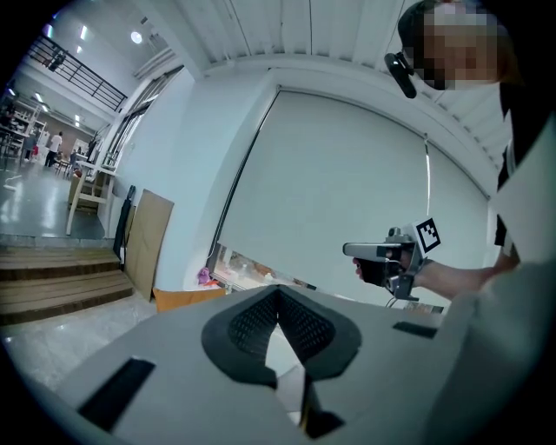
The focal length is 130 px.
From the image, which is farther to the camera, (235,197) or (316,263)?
(235,197)

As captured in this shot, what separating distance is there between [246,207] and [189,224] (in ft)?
1.553

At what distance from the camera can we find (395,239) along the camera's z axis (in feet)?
0.701

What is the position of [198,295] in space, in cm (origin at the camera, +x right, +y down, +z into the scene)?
(-42.1, 39.9, 57.9)

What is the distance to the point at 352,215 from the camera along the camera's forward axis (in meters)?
0.920

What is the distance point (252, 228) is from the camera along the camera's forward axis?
1068 mm

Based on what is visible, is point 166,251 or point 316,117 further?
point 316,117

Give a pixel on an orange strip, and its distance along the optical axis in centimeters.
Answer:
[188,298], 52.9 centimeters

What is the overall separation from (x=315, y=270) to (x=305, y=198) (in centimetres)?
56.1

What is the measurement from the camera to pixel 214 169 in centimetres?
89.7

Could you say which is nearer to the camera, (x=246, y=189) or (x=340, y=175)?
(x=340, y=175)

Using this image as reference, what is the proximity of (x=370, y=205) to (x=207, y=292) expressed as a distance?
1.264 m

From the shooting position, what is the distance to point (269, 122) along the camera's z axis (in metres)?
1.125

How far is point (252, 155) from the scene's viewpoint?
3.696ft

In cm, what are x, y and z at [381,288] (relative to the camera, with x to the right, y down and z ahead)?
(82.7, 53.5, 81.4)

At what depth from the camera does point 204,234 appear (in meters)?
0.974

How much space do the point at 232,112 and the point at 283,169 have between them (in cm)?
71.0

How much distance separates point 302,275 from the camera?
3.123 ft
